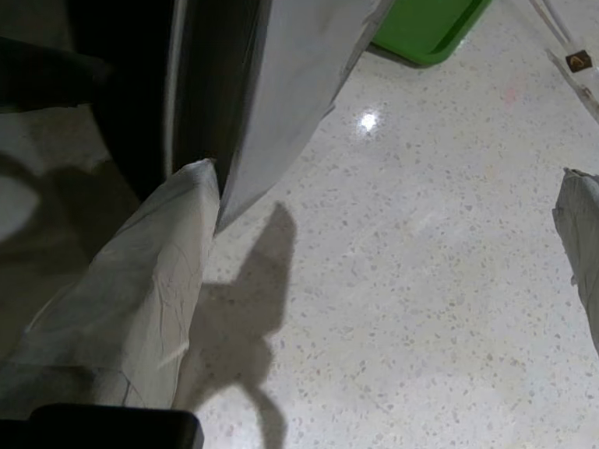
Q1. Distance of the surface at (361,414) relative to the surface at (341,296)? Roughly is fine.
A1. 61 millimetres

Q2. Less than 200 millimetres from the camera: is that where the surface at (361,414) is?
A2. No

Q3. What's the camera depth reading for the surface at (330,358)? Roughly is fine.
A3. 263 millimetres

Q4. does the surface at (450,254) sit closer to the lens than the surface at (54,149) does
A4. No

Q5. What is the true 3D distance from the surface at (450,254) to the surface at (54,149)? Roughly is fine.
A5. 220 millimetres

Q6. In this image, is the surface at (262,344) over 110 millimetres away from the camera?
A6. Yes

Q7. From the camera, how far is the surface at (341,296)? Roughly is fine.
A7. 273 millimetres

Q8. what is distance of the surface at (412,35) to the camera
Roughly is fine.
A8. 322 millimetres

